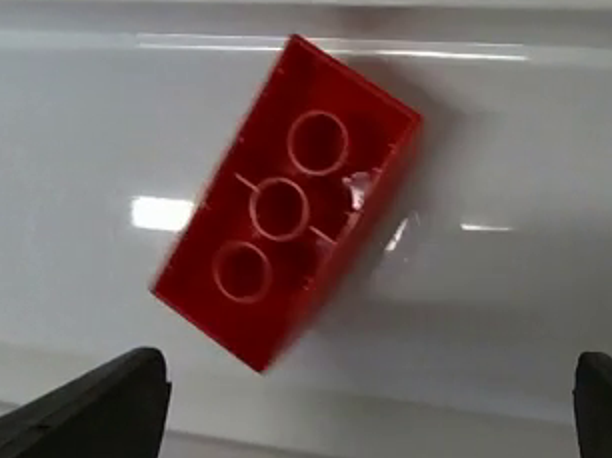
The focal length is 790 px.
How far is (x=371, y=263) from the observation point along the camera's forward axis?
17.8 centimetres

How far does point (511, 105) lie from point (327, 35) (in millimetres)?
44

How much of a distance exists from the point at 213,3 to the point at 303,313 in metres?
0.075

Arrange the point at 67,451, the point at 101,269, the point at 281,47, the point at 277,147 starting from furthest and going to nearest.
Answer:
the point at 101,269
the point at 281,47
the point at 277,147
the point at 67,451

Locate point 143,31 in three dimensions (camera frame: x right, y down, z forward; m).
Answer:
(-0.038, -0.046, 0.193)

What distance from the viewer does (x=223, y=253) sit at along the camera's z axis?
16.4 cm

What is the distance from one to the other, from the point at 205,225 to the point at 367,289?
0.129 feet

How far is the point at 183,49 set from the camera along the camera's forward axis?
0.623 ft

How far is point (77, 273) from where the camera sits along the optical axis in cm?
20.6

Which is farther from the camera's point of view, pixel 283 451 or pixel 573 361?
pixel 283 451

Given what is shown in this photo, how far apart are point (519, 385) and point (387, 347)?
3.1 cm

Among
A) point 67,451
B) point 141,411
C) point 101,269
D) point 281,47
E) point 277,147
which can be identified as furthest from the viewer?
point 101,269

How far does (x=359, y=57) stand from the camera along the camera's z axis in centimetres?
17.6

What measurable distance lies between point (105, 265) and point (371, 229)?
0.233 feet

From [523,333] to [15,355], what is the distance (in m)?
0.132

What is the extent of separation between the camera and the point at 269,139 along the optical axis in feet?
0.532

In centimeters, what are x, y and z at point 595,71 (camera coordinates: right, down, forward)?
(6.0, -3.3, 15.9)

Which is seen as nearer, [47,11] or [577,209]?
[577,209]

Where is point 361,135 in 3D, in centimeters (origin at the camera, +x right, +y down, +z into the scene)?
(1.1, -1.8, 15.5)

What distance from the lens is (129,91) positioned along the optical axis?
19.6 centimetres

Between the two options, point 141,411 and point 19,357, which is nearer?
point 141,411

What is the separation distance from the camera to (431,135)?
0.564ft

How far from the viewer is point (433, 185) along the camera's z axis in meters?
0.172
